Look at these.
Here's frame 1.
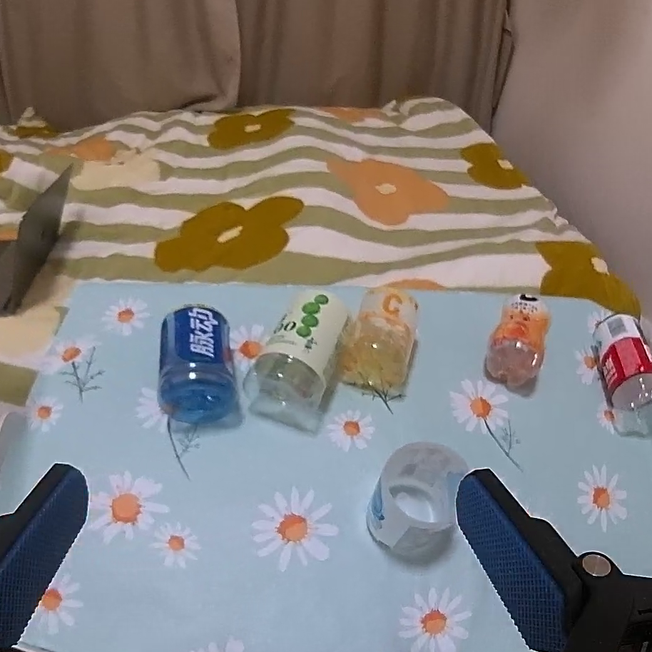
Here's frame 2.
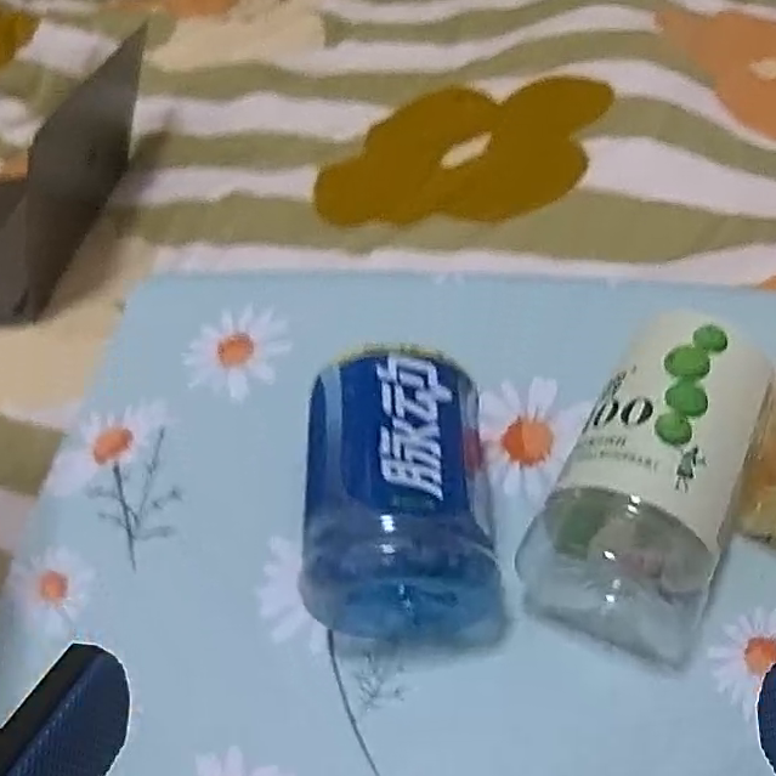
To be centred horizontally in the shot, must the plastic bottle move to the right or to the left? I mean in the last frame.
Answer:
left
